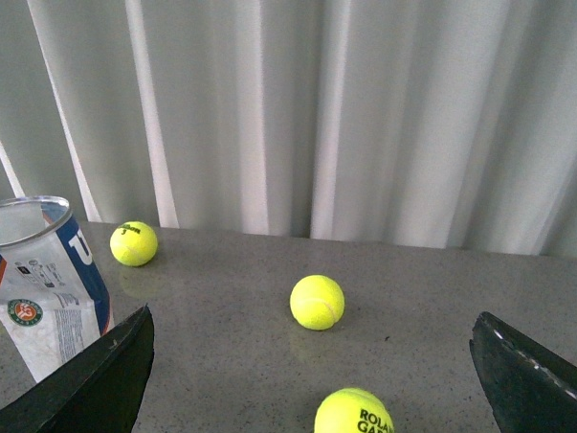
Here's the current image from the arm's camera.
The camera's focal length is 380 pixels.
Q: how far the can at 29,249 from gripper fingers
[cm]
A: 23.2
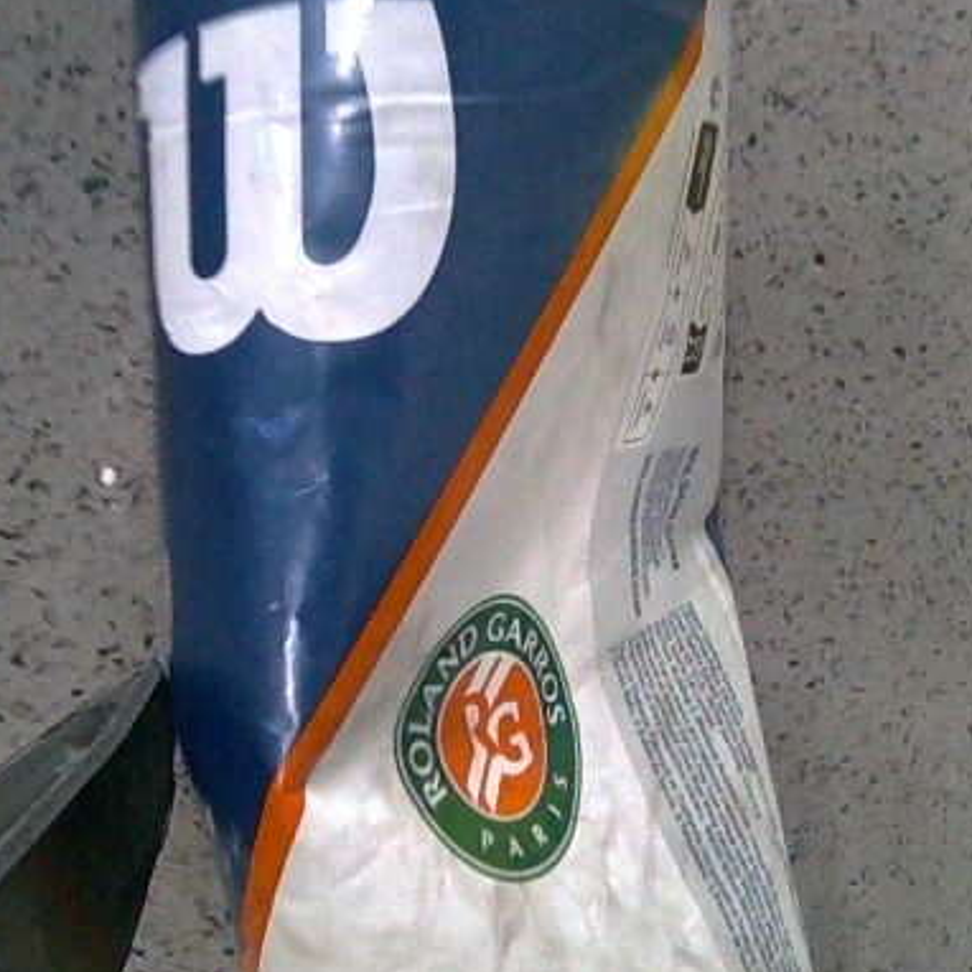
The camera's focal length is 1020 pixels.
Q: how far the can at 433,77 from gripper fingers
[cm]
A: 5.9
